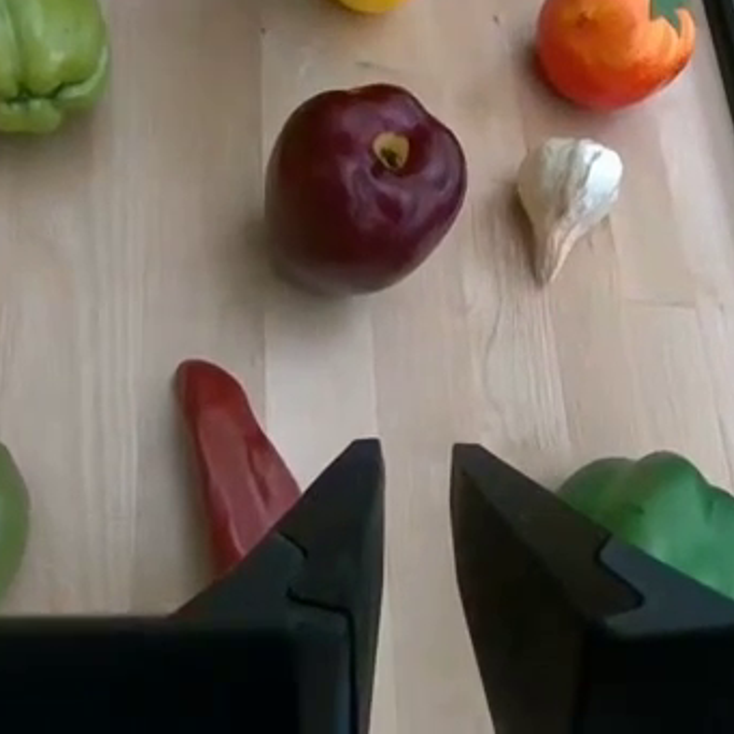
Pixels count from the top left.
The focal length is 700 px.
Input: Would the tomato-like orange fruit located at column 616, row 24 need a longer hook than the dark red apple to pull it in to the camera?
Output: yes
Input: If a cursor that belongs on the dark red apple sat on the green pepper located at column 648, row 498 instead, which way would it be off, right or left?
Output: right
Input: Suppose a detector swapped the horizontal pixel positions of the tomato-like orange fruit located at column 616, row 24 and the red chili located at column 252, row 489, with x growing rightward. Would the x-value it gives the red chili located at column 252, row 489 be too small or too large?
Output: too large
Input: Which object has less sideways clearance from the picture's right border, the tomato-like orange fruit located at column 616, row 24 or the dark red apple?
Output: the tomato-like orange fruit
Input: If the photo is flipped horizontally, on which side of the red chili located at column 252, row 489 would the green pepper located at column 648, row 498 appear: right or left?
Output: left
